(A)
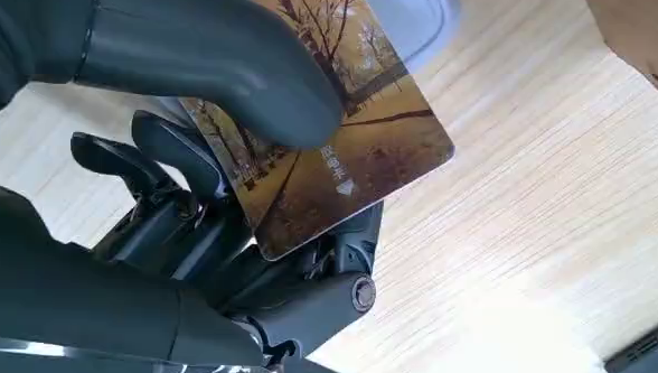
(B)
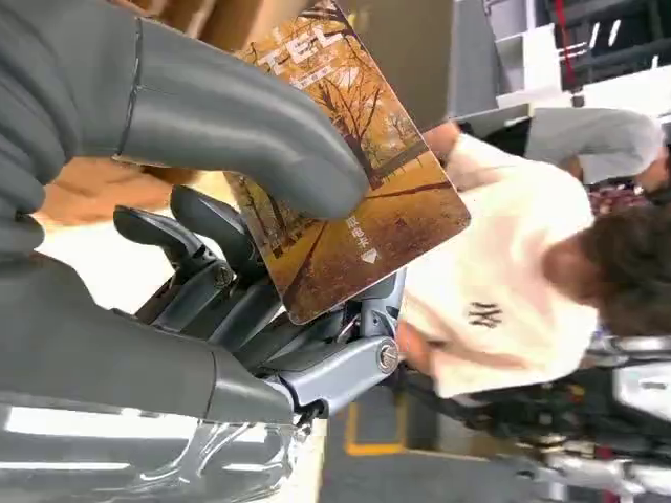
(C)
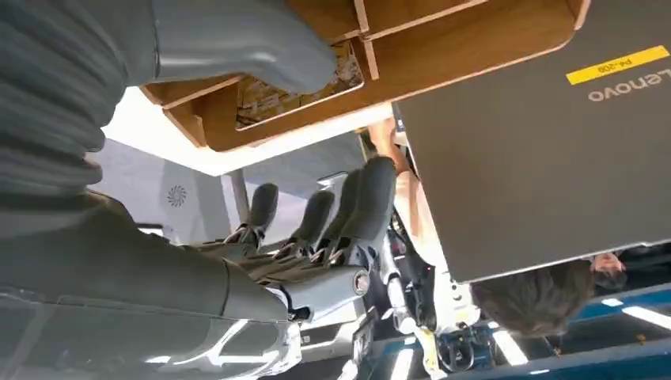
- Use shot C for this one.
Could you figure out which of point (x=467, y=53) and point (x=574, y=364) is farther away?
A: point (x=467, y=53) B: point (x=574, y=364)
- B
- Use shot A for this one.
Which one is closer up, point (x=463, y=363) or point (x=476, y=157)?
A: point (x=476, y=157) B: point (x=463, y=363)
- A
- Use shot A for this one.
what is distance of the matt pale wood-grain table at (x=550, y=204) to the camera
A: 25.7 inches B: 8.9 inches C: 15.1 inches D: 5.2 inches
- B
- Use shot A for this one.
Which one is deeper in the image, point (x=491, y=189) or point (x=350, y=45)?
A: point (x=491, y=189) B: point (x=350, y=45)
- A
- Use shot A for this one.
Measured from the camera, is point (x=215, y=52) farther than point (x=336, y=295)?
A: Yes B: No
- B
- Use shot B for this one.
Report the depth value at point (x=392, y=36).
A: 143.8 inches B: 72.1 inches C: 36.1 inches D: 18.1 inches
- D
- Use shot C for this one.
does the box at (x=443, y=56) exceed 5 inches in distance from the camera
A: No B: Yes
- B
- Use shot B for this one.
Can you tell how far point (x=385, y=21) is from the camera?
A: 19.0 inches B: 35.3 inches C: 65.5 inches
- A
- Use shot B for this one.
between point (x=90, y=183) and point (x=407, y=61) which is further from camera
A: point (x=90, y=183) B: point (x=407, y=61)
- B
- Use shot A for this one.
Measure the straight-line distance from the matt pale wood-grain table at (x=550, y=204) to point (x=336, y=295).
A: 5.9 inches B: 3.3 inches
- A
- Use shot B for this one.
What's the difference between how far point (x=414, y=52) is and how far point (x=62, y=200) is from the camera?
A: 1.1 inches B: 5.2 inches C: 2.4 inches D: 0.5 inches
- B
